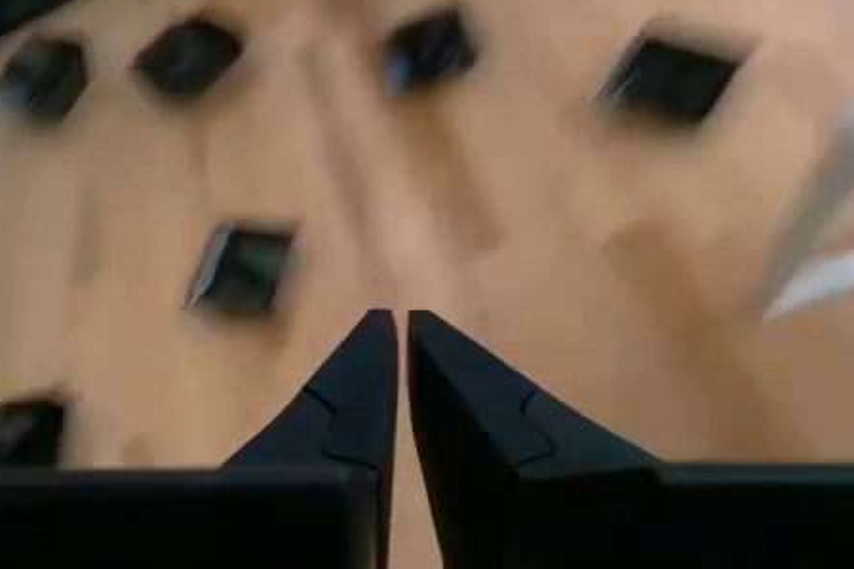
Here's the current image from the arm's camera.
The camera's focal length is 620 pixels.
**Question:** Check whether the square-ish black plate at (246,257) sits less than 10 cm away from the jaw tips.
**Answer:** no

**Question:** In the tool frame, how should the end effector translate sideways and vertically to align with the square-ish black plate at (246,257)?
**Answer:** left by 7.8 cm; down by 10.5 cm

